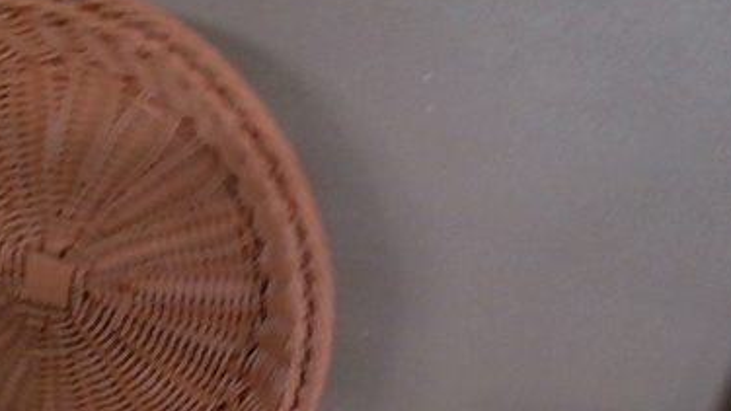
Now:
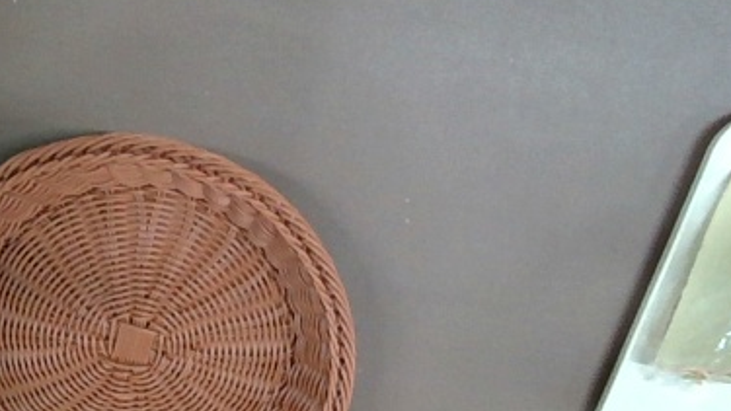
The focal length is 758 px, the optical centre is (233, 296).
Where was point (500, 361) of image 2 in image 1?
[578, 326]
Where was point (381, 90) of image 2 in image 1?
out of view
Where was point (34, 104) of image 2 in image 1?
out of view
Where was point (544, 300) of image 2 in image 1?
[650, 233]
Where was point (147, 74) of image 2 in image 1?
out of view
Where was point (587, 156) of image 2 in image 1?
out of view
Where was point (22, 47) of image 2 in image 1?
out of view
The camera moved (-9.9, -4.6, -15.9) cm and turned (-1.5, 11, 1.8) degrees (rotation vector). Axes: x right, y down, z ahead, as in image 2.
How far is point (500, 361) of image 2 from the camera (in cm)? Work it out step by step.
Same point in image 1: (578, 326)
Lens distortion: small
Corrected for the turn = (578, 326) rotated by (1.5, -11, -1.8) degrees = (415, 297)
Disparity in x = 415 − 500 = -85 px
Pixels from centre = 415 − 233 = 182 px
Depth = (focal length × move right − pixels from centre × move ahead) ÷ disparity = (758 × (-9.9) − 182 × (-15.9)) ÷ (-85) = (-7504.2 − (-2893.8)) ÷ (-85) = -4610.4 ÷ (-85) = 54.2 cm
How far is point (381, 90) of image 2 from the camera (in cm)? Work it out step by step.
Same point in image 1: out of view, so can't triangulate
Depth by eye ≈ 49.2 cm
